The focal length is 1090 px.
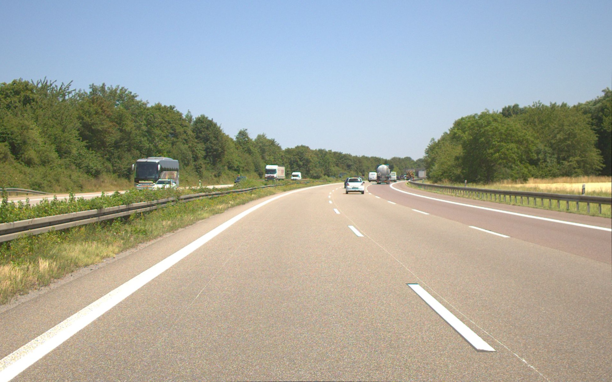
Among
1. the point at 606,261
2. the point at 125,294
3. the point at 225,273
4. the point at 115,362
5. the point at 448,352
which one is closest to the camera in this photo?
the point at 115,362

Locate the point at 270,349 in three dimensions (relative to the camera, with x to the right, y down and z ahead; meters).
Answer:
(-0.30, 1.43, 9.69)

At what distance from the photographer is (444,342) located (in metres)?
10.1

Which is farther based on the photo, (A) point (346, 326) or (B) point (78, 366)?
(A) point (346, 326)

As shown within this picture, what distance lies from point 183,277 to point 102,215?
982 centimetres

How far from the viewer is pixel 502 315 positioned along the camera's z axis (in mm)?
12170

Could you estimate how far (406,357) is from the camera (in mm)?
9265

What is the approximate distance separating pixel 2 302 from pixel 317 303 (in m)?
3.77

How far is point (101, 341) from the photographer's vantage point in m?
10.1

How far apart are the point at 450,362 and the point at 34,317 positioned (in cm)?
475

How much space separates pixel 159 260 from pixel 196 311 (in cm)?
729

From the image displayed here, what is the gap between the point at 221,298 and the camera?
13.6 meters

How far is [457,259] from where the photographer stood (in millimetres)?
20059

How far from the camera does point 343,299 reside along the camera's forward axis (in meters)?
13.6

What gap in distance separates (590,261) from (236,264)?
6.47 meters

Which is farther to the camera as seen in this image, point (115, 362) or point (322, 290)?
point (322, 290)

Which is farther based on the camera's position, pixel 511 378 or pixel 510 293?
pixel 510 293

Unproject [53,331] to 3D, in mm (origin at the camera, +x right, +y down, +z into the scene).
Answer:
(-2446, 1397, 10642)

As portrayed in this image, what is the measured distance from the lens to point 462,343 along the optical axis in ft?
33.1

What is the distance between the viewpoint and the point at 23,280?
14820mm

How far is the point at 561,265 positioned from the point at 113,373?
40.1ft

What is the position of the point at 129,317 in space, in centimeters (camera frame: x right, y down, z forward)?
(-188, 140, 1173)

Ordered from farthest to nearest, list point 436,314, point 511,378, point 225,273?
1. point 225,273
2. point 436,314
3. point 511,378
